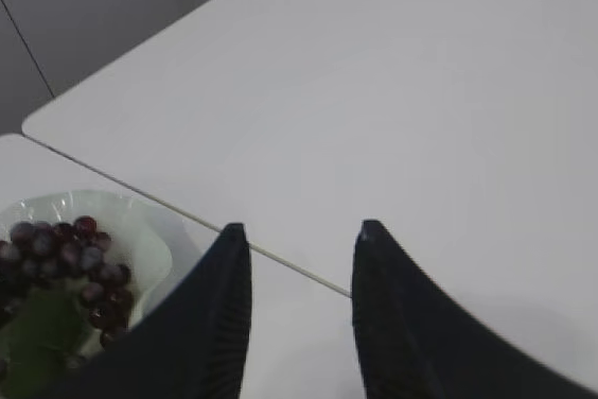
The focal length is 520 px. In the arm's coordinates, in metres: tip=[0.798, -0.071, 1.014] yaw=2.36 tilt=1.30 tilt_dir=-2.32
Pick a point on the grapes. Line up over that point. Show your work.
Grapes: at (36, 259)
Where the gripper would land: below the image
Gap right in the image ≈ -0.238 m
Gap up in the image ≈ 0.187 m
Image right, in the arm's axes = (cos(yaw), sin(yaw)) = (cos(2.36), sin(2.36)) = (-0.710, 0.704)
Image up, in the arm's axes = (-sin(yaw), cos(yaw)) = (-0.704, -0.710)
Move = gap right × image right + gap up × image up = -0.238 × (-0.710, 0.704) + 0.187 × (-0.704, -0.710) = (0.037, -0.300) m
Target = tip + move = (0.798, -0.071) + (0.037, -0.300) = (0.835, -0.371) m
Distance to move = √(0.037² + (-0.300)²) = 0.302 m
Already lined up (within 0.02 m)? 0.302 ≥ 0.02, so no
